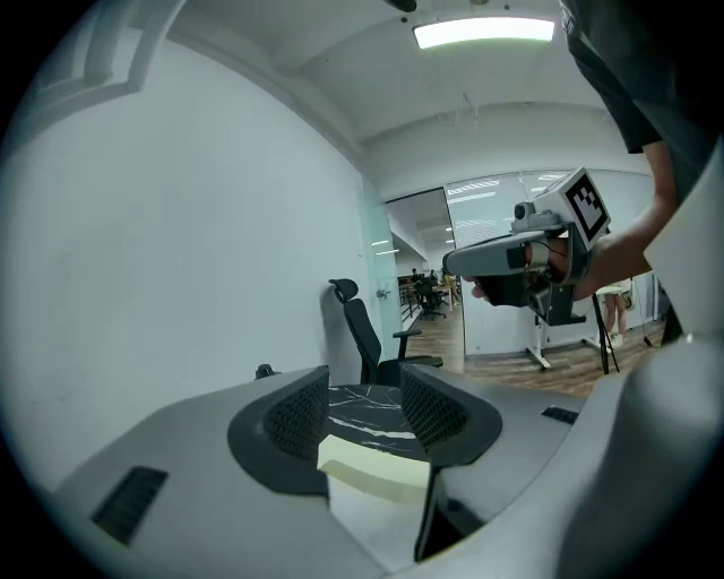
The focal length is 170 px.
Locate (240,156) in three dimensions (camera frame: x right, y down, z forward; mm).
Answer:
(-644, -703, 664)

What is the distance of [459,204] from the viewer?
197.5 cm

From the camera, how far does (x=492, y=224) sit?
1.80 metres

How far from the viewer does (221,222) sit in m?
0.61

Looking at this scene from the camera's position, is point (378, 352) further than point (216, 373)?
Yes

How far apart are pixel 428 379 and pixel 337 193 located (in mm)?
1745

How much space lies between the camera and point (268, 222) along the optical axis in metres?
0.84

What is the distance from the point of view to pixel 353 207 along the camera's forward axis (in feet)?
5.79

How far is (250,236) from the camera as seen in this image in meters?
0.74

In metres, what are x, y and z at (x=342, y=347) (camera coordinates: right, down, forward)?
(-0.147, 0.474, 1.291)

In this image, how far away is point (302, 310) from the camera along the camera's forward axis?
100.2 cm

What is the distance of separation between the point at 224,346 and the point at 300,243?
0.73 metres

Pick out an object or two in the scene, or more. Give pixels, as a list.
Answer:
- white paper (373,525)
- folder (373,468)

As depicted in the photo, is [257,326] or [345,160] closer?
[257,326]

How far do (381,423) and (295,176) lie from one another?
1.43 m

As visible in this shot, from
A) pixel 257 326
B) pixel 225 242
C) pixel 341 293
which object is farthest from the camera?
pixel 341 293

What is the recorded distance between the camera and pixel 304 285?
3.429 feet

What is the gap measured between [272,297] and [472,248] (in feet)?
2.94
